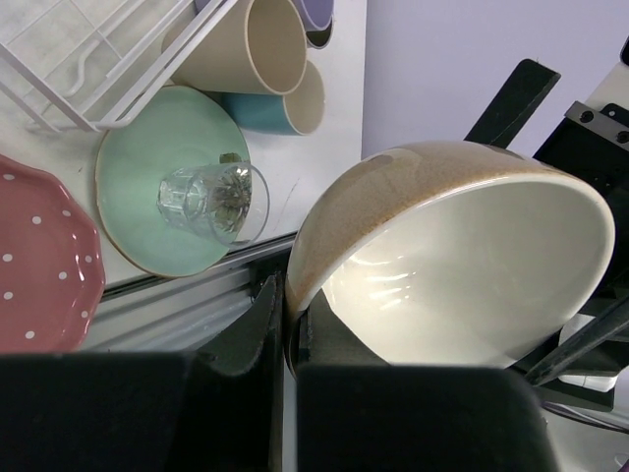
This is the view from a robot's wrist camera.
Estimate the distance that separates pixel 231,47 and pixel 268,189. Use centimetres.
approx. 25.3 centimetres
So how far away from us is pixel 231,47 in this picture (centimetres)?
approx. 31.8 centimetres
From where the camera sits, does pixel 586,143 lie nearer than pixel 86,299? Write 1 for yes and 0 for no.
1
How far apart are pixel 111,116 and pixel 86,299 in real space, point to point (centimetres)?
approx. 17.4 centimetres
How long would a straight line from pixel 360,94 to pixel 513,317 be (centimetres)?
approx. 65.6 centimetres
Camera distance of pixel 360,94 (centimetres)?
approx. 74.3 centimetres
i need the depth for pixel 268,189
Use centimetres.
approx. 55.5 centimetres
